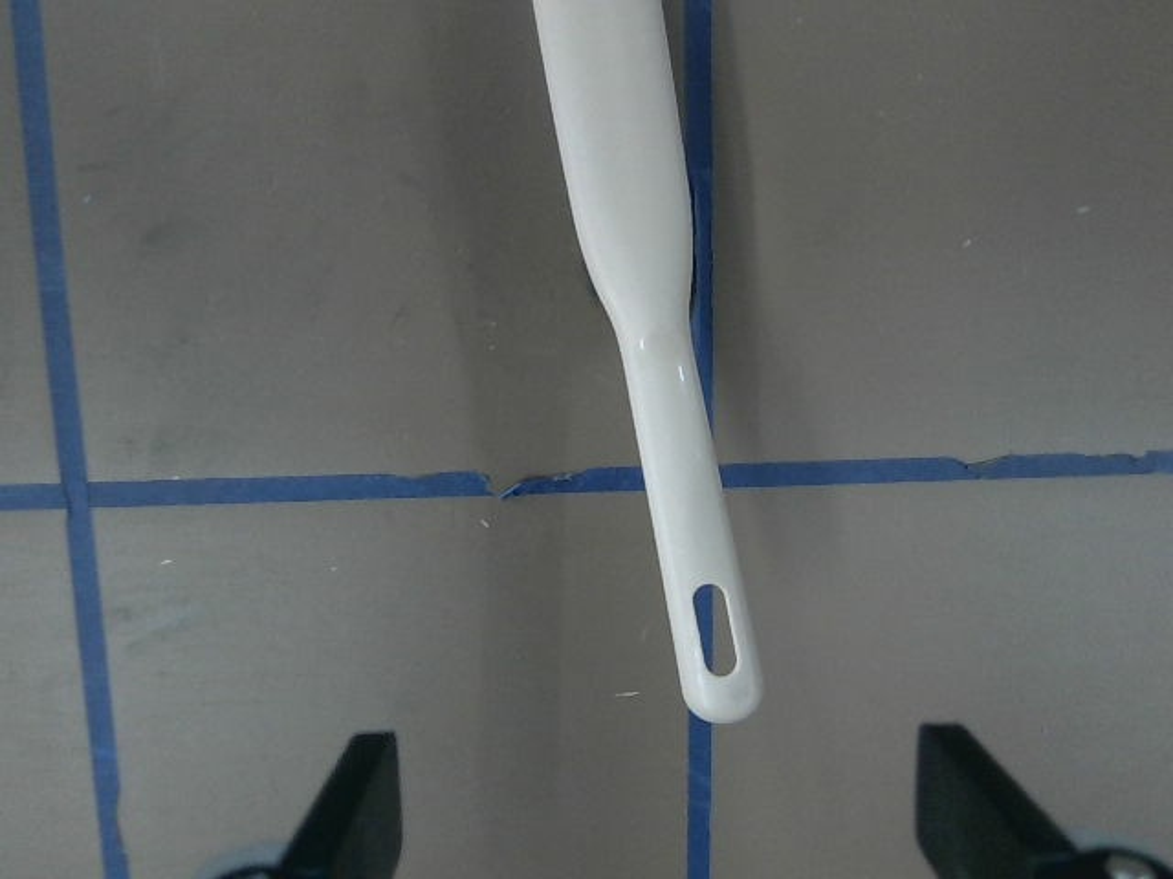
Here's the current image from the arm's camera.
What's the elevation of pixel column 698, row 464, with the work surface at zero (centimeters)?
Roughly 6.9 cm.
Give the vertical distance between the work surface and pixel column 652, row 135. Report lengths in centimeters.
Roughly 5.3 cm.
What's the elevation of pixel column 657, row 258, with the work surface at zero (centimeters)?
Roughly 5.4 cm.
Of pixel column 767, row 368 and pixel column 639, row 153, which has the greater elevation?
Pixel column 639, row 153.
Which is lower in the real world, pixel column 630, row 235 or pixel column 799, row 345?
Pixel column 799, row 345.
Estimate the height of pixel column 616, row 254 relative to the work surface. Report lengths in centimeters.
Roughly 5.4 cm.
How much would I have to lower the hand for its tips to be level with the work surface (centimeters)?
Roughly 17.7 cm.
